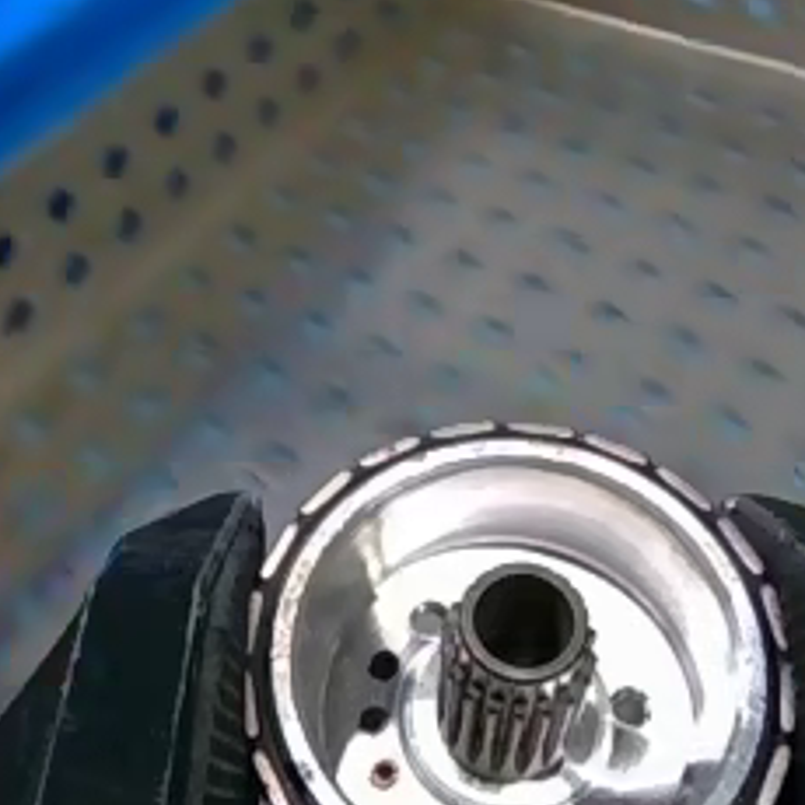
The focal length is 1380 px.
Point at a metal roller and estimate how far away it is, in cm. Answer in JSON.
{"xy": [516, 719], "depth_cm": 8.0}
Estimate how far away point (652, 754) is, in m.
0.08
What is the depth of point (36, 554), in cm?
22.1
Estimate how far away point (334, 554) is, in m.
0.09
